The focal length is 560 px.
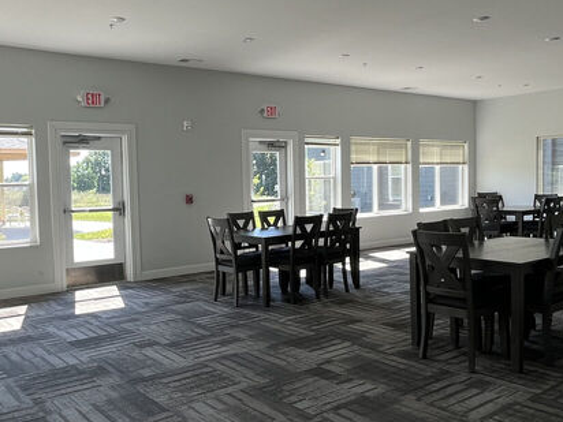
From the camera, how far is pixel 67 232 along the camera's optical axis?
21.6 feet

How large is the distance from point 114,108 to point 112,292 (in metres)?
2.28

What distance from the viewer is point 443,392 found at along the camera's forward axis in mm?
3421

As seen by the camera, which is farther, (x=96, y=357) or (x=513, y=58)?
(x=513, y=58)

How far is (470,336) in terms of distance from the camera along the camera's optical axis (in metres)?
3.76

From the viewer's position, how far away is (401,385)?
3.52 meters

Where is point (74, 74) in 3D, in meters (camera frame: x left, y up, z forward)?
(2.49, 1.62, 6.50)

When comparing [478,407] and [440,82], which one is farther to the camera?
[440,82]

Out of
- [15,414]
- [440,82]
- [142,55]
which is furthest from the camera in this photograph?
[440,82]

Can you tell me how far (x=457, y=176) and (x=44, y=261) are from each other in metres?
8.43

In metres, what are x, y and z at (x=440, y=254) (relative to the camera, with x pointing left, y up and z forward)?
(-1.04, -0.30, 3.88)

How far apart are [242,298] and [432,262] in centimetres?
263

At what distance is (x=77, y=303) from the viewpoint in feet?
19.2

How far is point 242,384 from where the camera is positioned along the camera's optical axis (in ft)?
11.7

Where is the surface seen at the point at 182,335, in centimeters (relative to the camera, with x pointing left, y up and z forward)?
(85, -105, 465)

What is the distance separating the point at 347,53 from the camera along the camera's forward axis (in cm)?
707

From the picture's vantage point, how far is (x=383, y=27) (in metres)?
5.88

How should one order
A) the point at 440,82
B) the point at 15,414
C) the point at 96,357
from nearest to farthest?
the point at 15,414 → the point at 96,357 → the point at 440,82

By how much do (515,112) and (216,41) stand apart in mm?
7354

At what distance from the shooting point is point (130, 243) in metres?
7.07

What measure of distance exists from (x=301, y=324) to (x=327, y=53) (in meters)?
3.58

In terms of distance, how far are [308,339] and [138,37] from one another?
11.7ft
